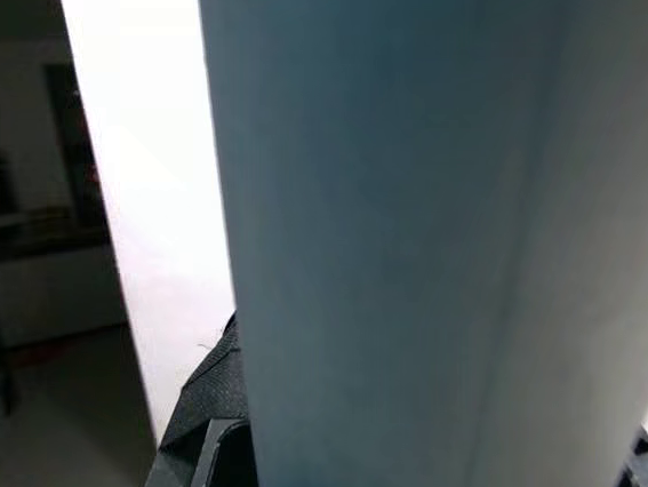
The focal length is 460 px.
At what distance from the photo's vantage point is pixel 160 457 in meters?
0.064

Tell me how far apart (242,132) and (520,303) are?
0.033m

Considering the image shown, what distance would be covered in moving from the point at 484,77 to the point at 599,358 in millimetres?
35

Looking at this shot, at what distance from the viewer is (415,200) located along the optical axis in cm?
4.3

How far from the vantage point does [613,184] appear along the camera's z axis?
4.3 cm

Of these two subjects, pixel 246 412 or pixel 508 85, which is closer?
pixel 508 85

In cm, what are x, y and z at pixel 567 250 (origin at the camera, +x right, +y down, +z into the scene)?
(2.4, 0.1, 4.5)

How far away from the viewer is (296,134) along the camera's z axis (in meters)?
0.042

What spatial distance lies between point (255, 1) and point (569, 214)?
0.035 meters

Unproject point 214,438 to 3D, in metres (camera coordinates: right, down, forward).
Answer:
(-0.015, 0.027, 0.065)

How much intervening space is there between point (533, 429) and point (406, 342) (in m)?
0.021

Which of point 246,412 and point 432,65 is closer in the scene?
point 432,65

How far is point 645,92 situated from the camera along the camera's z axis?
41 mm

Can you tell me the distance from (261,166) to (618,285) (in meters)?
0.039

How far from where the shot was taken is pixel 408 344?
0.050m

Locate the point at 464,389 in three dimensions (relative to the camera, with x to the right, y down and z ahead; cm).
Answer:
(1.6, 1.6, 5.2)

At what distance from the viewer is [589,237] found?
44 mm

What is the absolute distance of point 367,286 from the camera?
4.7 cm

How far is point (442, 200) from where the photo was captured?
0.043m
